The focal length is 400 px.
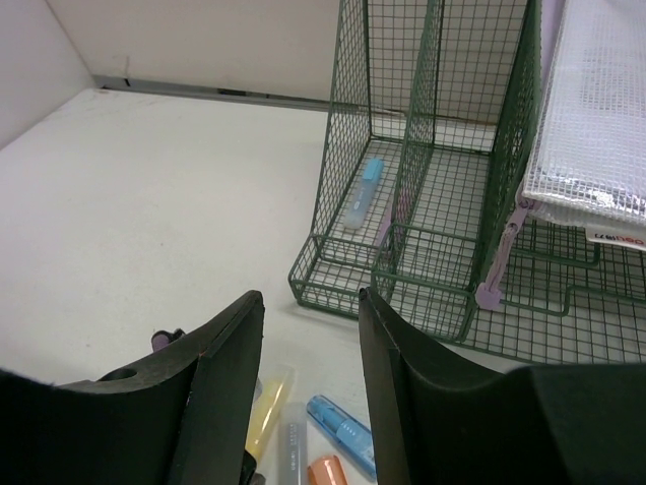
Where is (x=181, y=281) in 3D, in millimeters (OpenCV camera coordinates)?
(-167, 46, 475)

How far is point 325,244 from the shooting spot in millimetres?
482

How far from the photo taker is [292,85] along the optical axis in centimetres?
71.9

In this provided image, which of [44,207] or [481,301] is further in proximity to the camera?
[44,207]

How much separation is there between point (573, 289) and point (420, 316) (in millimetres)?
158

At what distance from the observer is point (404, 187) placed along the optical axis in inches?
17.04

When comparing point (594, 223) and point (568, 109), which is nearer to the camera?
point (594, 223)

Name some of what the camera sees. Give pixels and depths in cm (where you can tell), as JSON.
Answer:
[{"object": "blue pen", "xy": [364, 191], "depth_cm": 50.8}, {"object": "mesh pouch", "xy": [597, 130]}, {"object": "rack", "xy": [343, 150]}]

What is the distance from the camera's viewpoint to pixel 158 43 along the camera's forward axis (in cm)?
74.7

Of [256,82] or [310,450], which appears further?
[256,82]

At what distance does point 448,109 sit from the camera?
0.624m

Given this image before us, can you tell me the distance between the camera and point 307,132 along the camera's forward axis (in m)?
0.645

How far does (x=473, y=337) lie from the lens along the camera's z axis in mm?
384

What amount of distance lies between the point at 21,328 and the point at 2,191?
12.14 inches

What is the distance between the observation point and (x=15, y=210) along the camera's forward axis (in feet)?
1.979

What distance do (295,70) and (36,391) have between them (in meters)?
0.725

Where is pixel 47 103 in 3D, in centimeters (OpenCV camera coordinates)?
(-55.0, -27.8, 79.6)

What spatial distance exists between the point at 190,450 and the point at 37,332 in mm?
491
